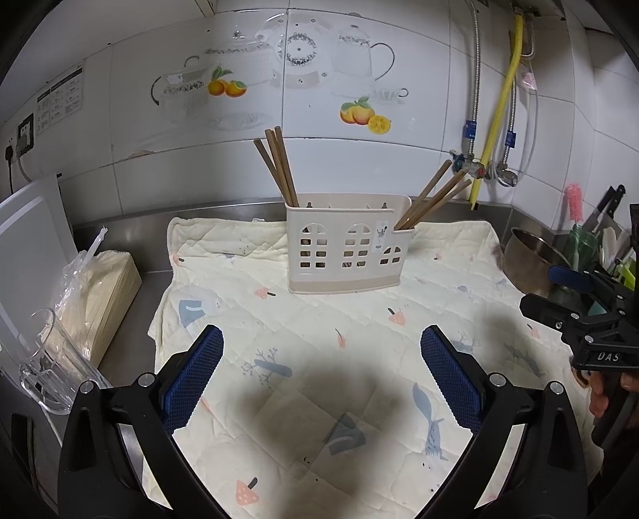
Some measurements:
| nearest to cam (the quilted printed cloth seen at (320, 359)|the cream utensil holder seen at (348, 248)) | The quilted printed cloth. |
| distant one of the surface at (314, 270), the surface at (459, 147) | The surface at (459, 147). |
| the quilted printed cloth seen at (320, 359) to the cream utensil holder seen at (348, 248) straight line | 15.8 centimeters. |
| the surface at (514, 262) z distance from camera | 40.6 centimeters. |
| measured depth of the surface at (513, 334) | 30.1 centimeters. |
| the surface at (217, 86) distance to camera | 30.1 centimeters. |
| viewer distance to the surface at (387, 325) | 33.1 centimeters. |
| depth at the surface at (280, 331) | 31.5 centimeters. |
